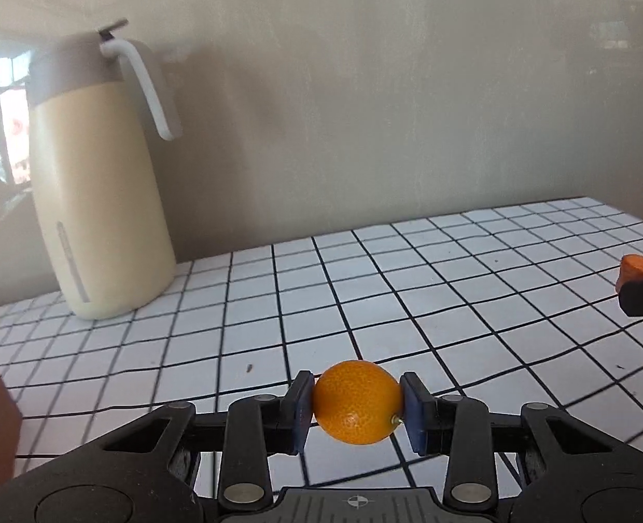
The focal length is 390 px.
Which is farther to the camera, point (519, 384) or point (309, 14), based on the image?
point (309, 14)

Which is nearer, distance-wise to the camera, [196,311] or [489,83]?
[196,311]

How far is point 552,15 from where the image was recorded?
40.9 cm

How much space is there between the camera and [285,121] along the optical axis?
436 millimetres

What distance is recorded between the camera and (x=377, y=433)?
0.412 ft

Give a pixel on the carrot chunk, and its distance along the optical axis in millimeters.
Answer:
[641,268], 150 millimeters

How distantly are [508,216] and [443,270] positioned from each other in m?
0.17

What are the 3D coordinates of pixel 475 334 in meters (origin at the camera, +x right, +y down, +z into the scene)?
(0.105, 0.050, 0.248)

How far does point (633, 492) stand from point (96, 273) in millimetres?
386

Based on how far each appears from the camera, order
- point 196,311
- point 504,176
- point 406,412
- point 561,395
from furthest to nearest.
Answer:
point 504,176, point 196,311, point 561,395, point 406,412

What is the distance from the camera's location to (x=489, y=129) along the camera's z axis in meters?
0.47

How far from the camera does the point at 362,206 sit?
48.7 cm

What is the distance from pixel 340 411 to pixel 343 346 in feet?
0.43

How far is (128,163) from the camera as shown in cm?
32.6

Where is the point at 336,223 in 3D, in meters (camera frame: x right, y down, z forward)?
(0.019, -0.048, 0.489)

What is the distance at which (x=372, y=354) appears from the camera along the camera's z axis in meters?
0.25

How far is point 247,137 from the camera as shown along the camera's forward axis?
0.44 m

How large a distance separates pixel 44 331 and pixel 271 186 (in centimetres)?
31.5

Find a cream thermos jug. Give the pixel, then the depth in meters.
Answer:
[99,178], 0.304 meters
